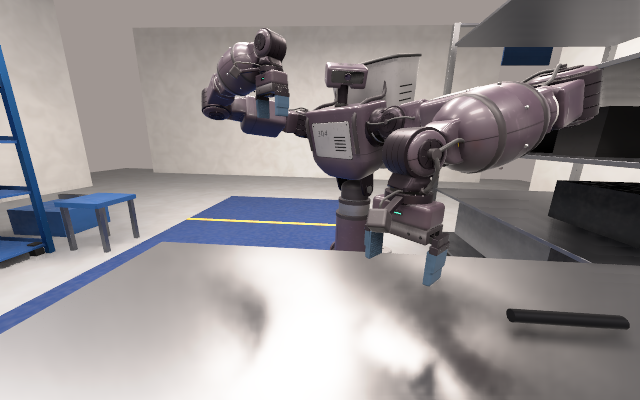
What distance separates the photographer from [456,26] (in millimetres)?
2275

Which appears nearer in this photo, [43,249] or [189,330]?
[189,330]

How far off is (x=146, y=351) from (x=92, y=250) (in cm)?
296.8

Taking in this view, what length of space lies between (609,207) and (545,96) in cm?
158.9

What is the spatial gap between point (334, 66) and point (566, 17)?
7.264 ft

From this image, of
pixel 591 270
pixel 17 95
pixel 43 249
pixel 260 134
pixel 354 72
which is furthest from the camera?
pixel 17 95

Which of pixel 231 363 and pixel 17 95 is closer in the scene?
pixel 231 363

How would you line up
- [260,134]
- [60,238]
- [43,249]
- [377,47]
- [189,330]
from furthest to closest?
[377,47] > [60,238] > [43,249] > [260,134] > [189,330]

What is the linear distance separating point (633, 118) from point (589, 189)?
40.6 cm

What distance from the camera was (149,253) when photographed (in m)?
0.579

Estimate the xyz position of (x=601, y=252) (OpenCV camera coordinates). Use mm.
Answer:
(1329, 248, 1121)

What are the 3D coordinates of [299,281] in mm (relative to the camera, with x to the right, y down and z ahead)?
(-41, 164, 477)

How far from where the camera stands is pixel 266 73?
63.9 cm

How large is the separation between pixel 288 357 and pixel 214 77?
0.818m

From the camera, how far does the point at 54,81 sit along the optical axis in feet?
15.470

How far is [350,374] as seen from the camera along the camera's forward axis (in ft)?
0.946

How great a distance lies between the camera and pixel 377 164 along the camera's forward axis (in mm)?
892

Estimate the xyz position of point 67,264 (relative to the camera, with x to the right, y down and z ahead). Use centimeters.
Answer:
(-227.2, 58.0, 213.7)

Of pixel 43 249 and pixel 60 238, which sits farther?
pixel 60 238

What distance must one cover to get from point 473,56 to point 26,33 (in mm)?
9735

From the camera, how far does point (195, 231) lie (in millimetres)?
2937

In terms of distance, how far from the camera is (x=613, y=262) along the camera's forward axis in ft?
3.367

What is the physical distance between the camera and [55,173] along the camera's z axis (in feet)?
15.714
